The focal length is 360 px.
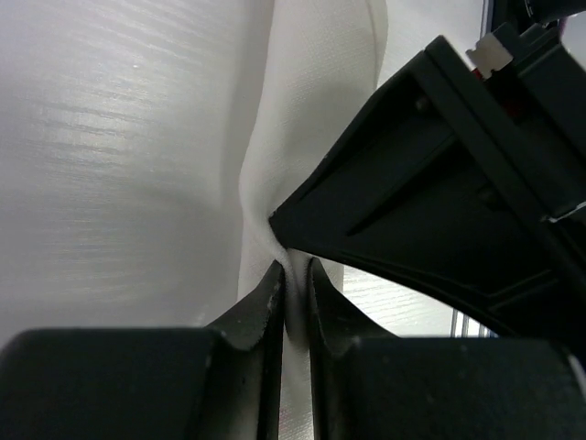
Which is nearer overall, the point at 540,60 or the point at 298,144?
the point at 540,60

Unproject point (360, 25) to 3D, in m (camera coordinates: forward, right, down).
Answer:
(0.173, 0.030, -0.095)

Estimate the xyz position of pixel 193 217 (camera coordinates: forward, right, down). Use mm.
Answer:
(142, -41, -2)

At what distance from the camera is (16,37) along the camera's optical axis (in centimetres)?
10.4

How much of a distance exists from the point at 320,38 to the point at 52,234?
5.11 inches

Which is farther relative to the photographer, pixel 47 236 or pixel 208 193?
pixel 208 193

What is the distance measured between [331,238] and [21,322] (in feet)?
0.332

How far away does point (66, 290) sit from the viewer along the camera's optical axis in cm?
11.6

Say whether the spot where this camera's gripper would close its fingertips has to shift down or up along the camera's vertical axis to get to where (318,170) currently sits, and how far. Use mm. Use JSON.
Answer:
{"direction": "up", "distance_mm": 36}

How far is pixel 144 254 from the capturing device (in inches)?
5.16

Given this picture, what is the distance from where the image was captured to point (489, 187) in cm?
9.2

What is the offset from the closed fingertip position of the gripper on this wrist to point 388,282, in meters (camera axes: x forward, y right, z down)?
(0.074, 0.058, 0.019)

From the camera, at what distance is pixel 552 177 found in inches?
2.96

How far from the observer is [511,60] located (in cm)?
8.3

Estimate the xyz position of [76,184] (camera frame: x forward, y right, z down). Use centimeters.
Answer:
(11.6, -7.2, -1.2)

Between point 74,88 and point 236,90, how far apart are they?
2.34 inches

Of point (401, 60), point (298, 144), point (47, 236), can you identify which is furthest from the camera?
point (401, 60)

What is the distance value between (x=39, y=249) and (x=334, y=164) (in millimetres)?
97

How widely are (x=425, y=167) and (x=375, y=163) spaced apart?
0.018 metres

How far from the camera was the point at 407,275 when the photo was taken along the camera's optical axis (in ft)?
0.339

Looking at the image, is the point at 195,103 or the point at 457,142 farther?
the point at 195,103

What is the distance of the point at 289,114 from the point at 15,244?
0.107 metres

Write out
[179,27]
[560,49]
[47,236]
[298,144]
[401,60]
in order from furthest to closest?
1. [401,60]
2. [298,144]
3. [179,27]
4. [47,236]
5. [560,49]

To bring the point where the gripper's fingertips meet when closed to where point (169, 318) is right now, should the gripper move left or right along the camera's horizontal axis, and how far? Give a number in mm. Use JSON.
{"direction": "left", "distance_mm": 48}

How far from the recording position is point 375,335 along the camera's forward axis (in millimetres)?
74

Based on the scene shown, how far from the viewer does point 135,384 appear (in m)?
0.032

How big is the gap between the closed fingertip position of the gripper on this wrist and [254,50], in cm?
9.3
